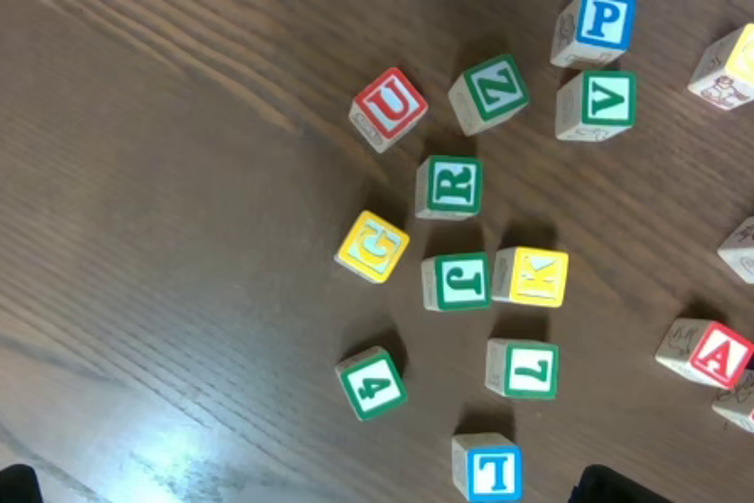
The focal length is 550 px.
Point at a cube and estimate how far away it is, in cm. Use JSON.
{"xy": [488, 456], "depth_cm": 30.1}
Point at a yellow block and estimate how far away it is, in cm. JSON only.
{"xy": [375, 243], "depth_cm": 29.8}
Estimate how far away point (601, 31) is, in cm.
29.6
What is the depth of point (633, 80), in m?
0.298
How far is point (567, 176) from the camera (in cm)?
32.9
